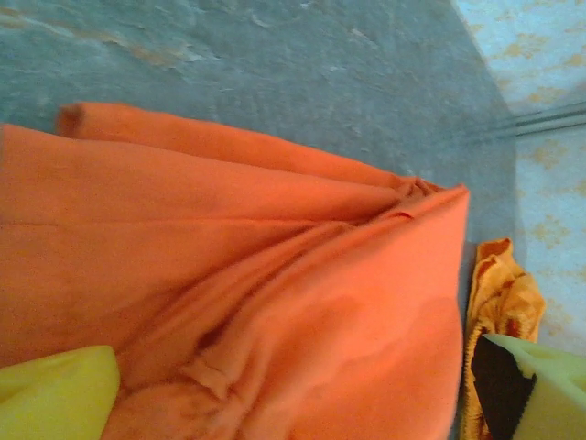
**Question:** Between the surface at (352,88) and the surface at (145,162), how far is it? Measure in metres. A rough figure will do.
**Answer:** 0.17 meters.

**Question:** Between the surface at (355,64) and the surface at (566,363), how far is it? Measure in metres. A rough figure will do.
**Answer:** 0.22 meters.

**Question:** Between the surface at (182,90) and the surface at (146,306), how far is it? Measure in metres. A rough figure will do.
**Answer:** 0.09 meters.

